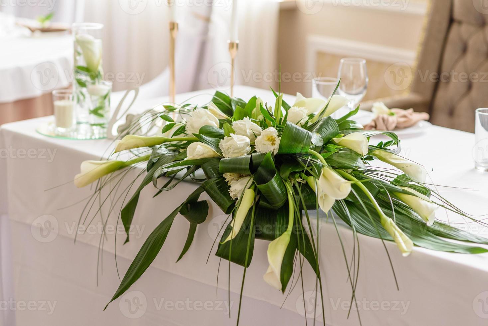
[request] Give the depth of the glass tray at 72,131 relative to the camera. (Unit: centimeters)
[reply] 206.3 centimeters from the camera.
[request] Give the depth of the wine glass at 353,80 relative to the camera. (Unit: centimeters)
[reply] 216.9 centimeters from the camera.
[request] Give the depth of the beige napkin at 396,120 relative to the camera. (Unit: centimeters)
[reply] 220.2 centimeters from the camera.
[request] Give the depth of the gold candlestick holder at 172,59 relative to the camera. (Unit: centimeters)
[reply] 218.2 centimeters from the camera.
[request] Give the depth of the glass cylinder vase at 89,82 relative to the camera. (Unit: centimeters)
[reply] 205.8 centimeters from the camera.
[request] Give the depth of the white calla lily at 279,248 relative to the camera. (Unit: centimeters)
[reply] 144.5 centimeters from the camera.
